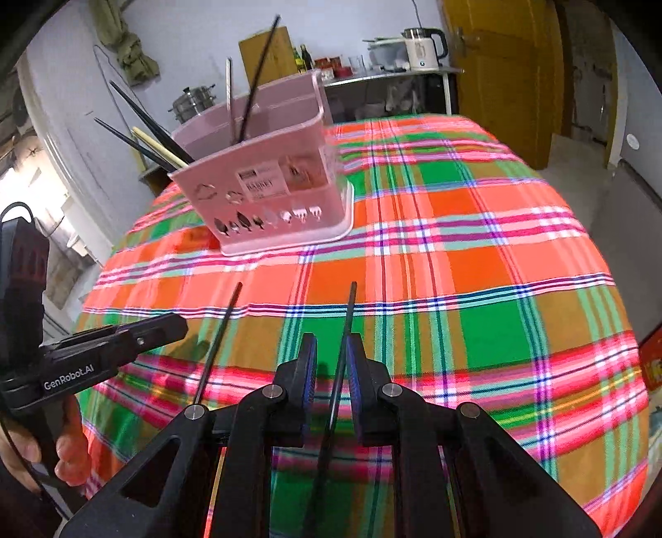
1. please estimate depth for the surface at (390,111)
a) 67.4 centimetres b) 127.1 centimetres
b
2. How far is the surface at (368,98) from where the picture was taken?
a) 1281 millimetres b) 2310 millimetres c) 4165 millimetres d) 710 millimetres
a
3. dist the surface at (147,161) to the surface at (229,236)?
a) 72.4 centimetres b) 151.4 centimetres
b
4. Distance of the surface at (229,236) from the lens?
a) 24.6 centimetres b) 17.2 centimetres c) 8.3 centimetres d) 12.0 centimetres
a
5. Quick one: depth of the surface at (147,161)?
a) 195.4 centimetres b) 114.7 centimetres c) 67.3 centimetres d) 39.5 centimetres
b
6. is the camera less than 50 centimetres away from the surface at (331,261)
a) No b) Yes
b
